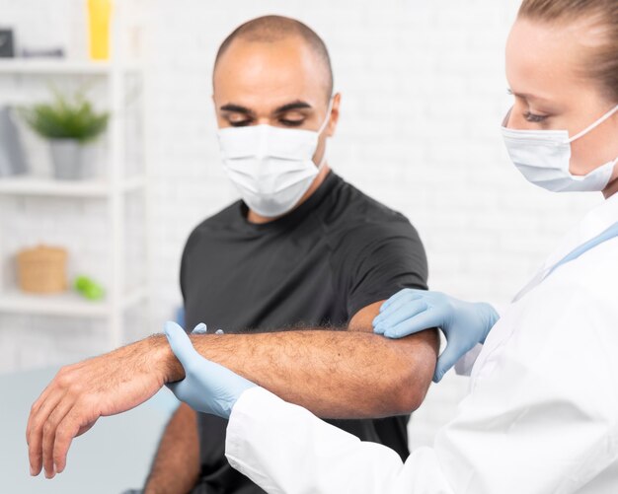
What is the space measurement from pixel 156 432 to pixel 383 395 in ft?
3.35

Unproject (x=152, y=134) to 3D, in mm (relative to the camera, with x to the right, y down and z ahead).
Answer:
(-649, -467, 3490)

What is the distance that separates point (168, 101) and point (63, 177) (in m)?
0.53

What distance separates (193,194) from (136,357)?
2382 millimetres

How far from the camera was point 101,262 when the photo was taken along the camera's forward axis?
3.63 meters

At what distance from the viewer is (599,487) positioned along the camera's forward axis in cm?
93

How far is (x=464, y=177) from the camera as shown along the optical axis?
10.6 ft

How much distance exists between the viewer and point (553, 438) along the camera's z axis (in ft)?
2.86

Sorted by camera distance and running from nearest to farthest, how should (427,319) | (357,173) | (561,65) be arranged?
(561,65)
(427,319)
(357,173)

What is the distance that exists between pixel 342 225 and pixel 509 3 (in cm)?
187

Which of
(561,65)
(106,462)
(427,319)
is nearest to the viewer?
(561,65)

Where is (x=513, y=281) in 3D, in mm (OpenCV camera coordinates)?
(792, 134, 3252)

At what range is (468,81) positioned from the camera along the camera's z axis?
10.4ft

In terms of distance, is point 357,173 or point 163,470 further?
point 357,173

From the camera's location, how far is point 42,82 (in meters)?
3.54

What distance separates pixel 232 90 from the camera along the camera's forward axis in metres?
1.57

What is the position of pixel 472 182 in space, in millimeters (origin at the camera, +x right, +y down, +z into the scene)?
(626, -246, 3223)

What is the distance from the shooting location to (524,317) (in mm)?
930

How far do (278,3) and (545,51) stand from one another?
240cm

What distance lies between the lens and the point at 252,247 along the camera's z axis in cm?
168

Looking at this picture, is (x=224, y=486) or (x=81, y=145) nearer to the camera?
(x=224, y=486)

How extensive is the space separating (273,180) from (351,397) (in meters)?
0.55

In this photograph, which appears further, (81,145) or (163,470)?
(81,145)
